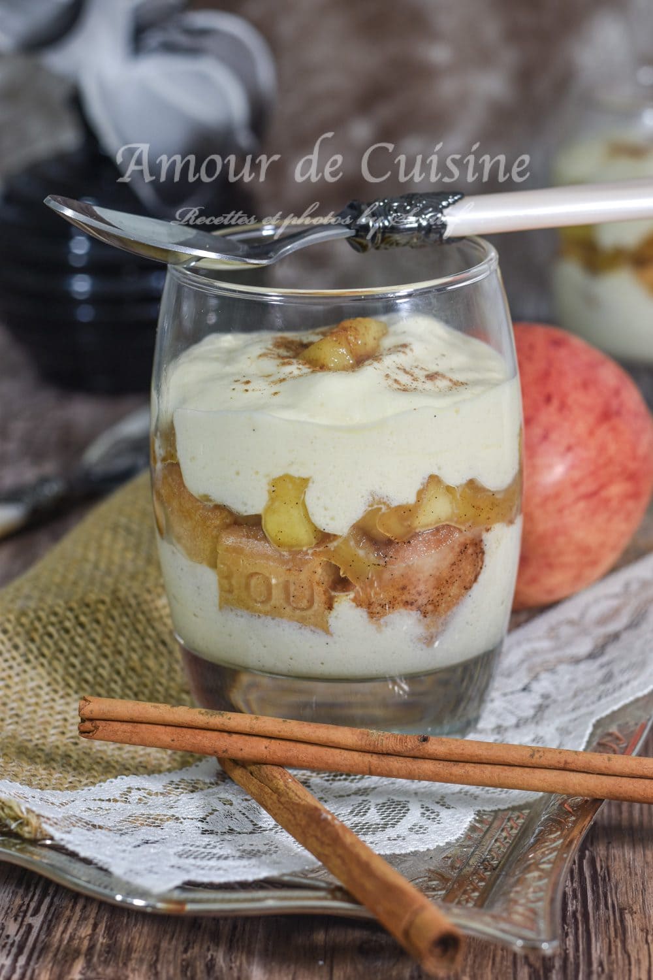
> Longest visible extent of the whipped cream layer at (345, 624) in cm? Tell me briefly.
Roughly 6.8 cm at its longest.
> Roughly how long would you say the cooked apple piece at (423, 573) is in cm? Tell me briefly.
Maybe 2.7 cm.
> Measure the width of the glass cup at (339, 482) from the image. Give it in cm. Answer in a sentence.
I'd say 7.2 cm.
> How far is the whipped cream layer at (345, 624) from me, looking through this camera in cm? Answer in a sentence.
I'd estimate 32.3 cm.
